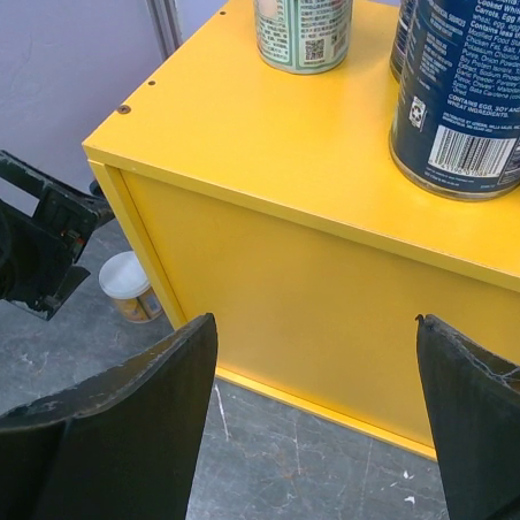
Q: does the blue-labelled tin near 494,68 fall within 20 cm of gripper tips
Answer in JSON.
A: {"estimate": true}
